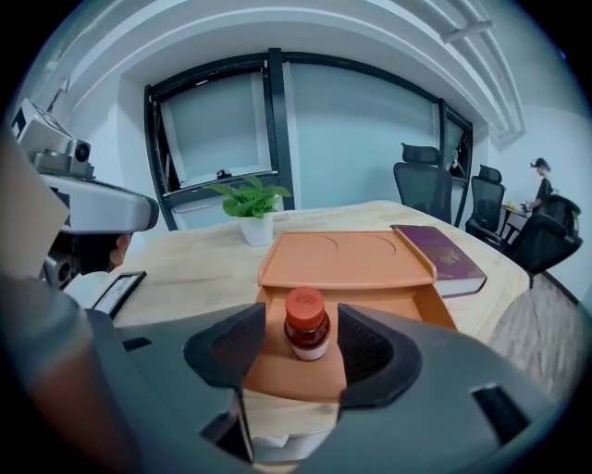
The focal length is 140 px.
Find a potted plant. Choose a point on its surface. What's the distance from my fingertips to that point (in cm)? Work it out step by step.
Where the fingertips would meet: pixel (289, 301), depth ≈ 10.7 cm
Potted plant: pixel (252, 205), depth ≈ 32.5 cm
Ahead = object depth - fingertip depth = 32.5 - 10.7 = 21.8 cm
Right of the fingertips ≈ -10.3 cm
Down from the fingertips ≈ -12.8 cm
Total distance = sqrt(ahead^2 + right^2 + down^2) = sqrt(21.8^2 + (-10.3)^2 + (-12.8)^2) = 27.3 cm
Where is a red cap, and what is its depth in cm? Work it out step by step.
Pixel: (305, 304)
Opposite edges: (304, 287), (304, 330)
Apparent size = 330 - 287 = 43 px
Actual size ≈ 3.2 cm
Depth = focal length * actual size / apparent size = 140 * 3.2 / 43 = 10.4 cm
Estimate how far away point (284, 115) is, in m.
0.675
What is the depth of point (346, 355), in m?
0.089
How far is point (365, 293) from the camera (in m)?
0.188
